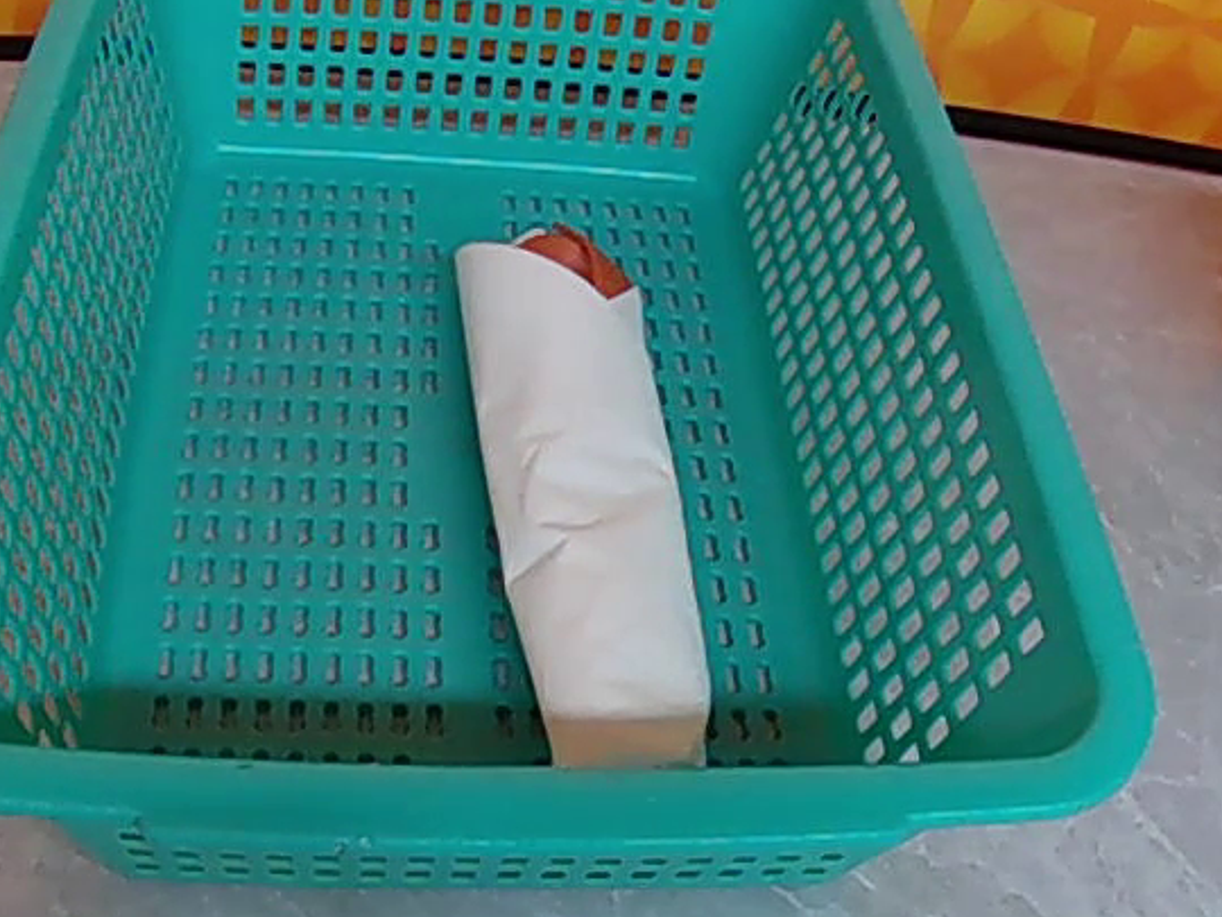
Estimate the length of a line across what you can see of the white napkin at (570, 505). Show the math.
Real span ≈ 5.2 cm
Edges: (495, 519), (678, 486)
Span in the image = √((678 - 495)² + (519 - 486)²) = 186 px
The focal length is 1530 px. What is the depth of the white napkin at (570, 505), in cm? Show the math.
Distance from the camera = focal length × real span / span in the image = 1530 × 5.2 / 186 = 42.8 cm
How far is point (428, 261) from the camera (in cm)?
49.9
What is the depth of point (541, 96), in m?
0.53
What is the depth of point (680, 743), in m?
0.37
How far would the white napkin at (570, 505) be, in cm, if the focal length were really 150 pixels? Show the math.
Distance from the camera = focal length × real span / span in the image = 150 × 5.2 / 186 = 4.2 cm
